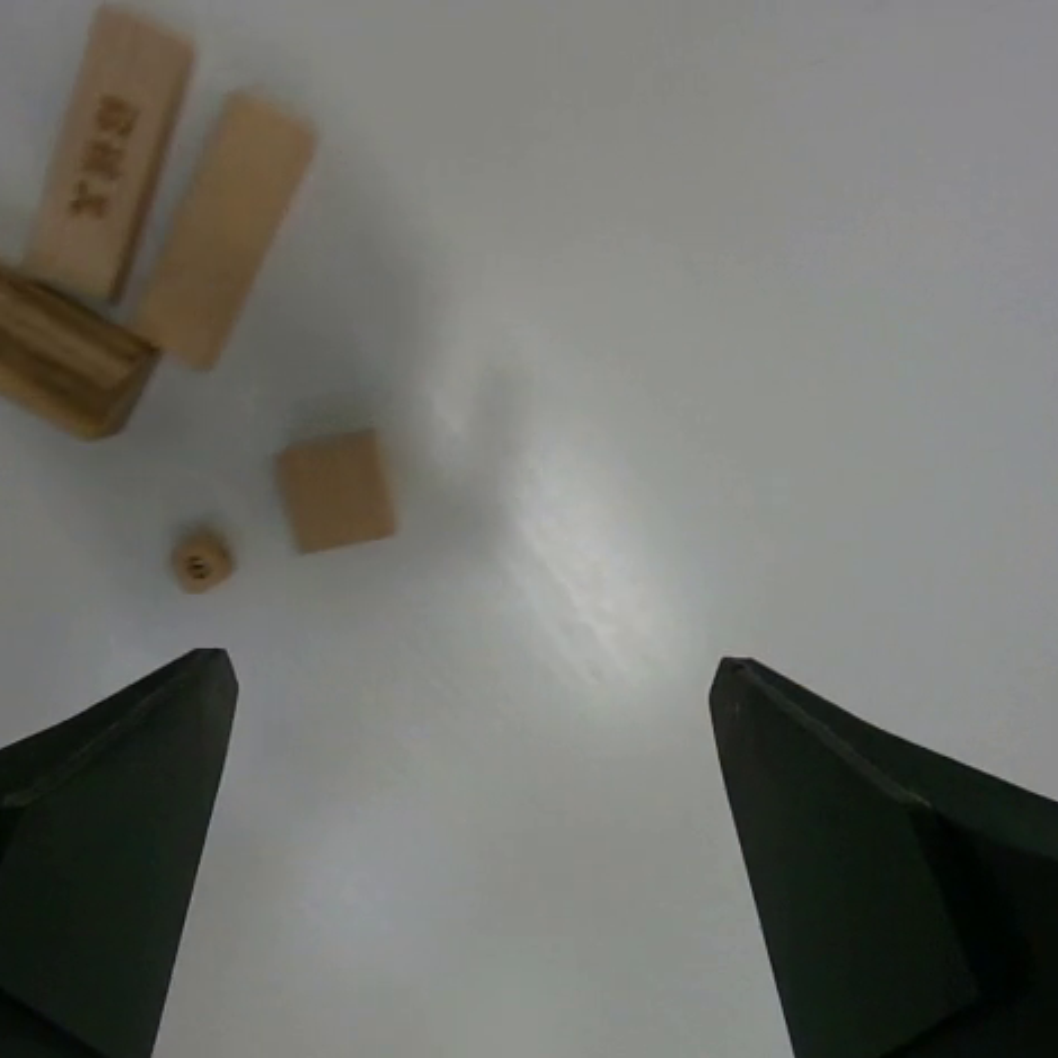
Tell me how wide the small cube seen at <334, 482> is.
It's about 1.2 in across.

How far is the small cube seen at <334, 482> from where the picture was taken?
That's 10.0 in.

